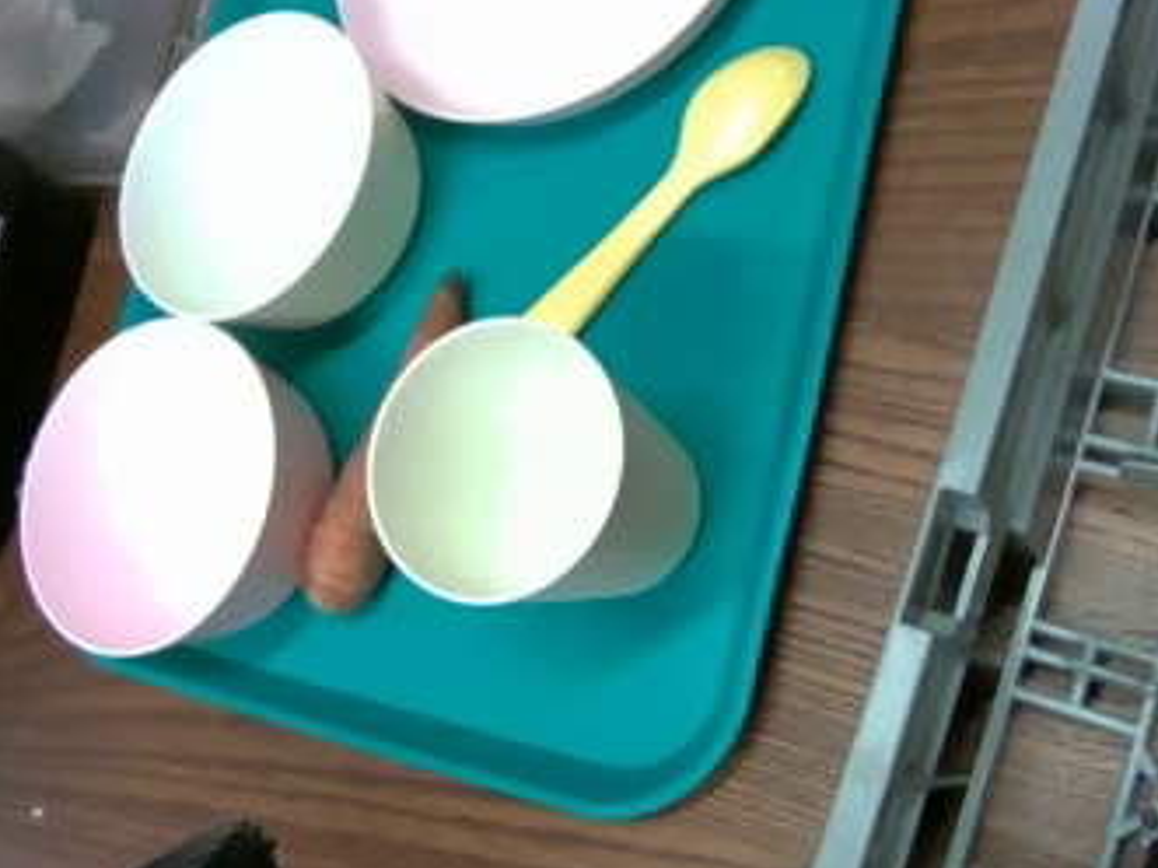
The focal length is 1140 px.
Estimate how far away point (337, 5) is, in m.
0.475
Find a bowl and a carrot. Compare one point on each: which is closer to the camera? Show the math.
Bowl: pixel (180, 460), depth: about 43.7 cm
Carrot: pixel (344, 540), depth: about 38.2 cm
Depths: 38.2 < 43.7
Answer: carrot
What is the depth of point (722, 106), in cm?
37.9
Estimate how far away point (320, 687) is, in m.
0.403
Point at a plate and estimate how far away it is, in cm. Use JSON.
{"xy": [509, 19], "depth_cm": 42.9}
